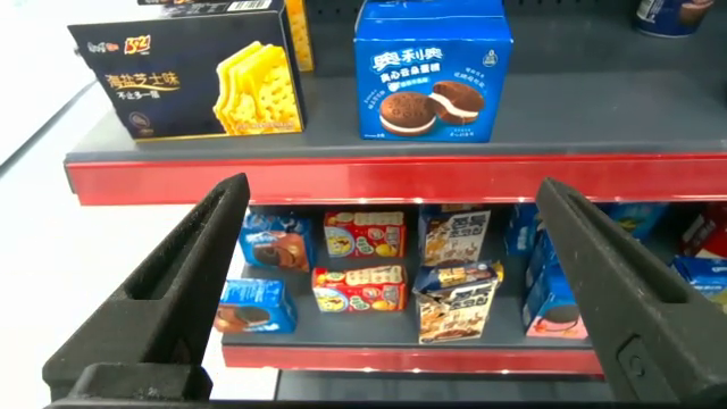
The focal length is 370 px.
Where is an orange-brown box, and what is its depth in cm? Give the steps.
Position in the image: (365, 233)
Endpoints: (325, 234), (405, 233)
Apparent size = √((405 - 325)² + (234 - 233)²) = 80 px
Actual size ≈ 14.7 cm
Distance = focal length × actual size / apparent size = 370 × 14.7 / 80 = 68.0 cm
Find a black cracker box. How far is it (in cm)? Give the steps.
Position in the image: (195, 68)
Endpoints: (97, 76), (295, 65)
Apparent size = √((295 - 97)² + (76 - 65)²) = 198 px
Actual size ≈ 16.1 cm
Distance = focal length × actual size / apparent size = 370 × 16.1 / 198 = 30.1 cm
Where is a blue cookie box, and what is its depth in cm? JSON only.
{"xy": [264, 294], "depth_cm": 57.6}
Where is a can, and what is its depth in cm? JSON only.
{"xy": [670, 18], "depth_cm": 42.0}
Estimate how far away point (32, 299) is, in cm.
127.8
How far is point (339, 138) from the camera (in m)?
0.326
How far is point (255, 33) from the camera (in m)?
0.275
